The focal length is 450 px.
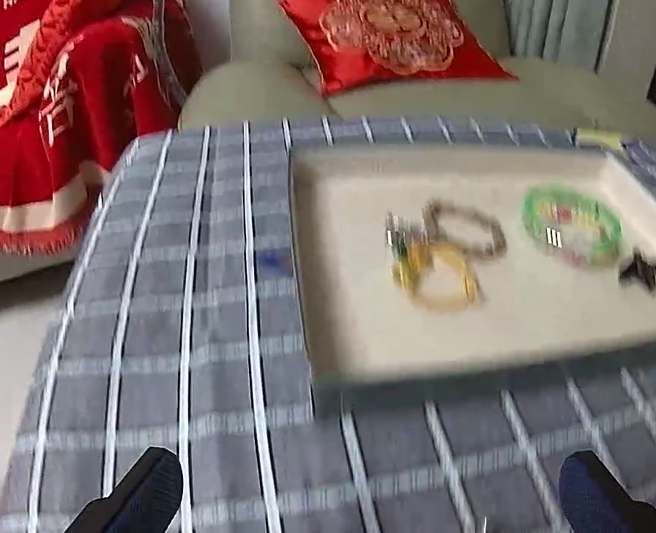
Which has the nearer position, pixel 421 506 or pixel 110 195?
pixel 421 506

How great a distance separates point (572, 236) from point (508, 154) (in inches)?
3.64

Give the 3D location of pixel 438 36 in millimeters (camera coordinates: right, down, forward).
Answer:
(225, -503, 868)

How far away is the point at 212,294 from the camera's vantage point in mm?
262

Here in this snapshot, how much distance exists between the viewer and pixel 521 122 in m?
0.70

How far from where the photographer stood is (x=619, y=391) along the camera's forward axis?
201 millimetres

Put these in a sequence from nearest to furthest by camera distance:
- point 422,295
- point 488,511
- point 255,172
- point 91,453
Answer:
point 488,511
point 91,453
point 422,295
point 255,172

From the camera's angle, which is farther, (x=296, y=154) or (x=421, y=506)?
(x=296, y=154)

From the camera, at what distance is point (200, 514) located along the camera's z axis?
6.47 inches

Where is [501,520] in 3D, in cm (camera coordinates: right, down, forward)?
(7.1, 10.5, 15.6)

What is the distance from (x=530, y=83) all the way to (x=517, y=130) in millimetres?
511

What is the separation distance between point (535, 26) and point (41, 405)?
1.43 m

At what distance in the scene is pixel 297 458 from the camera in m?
0.18

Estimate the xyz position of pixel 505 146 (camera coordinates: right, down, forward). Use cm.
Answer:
(14.6, -10.4, 35.0)

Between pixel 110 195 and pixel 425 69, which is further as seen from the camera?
pixel 425 69

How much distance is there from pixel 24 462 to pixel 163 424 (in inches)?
3.16

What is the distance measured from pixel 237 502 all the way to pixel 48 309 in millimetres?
1100

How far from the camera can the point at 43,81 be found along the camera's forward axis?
75.7 centimetres

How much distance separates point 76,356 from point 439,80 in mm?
816

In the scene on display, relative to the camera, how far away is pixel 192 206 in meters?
0.33

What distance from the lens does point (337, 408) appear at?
0.19 meters

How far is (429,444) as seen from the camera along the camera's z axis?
18.7cm

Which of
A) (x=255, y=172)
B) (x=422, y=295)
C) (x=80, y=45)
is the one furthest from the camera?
(x=80, y=45)
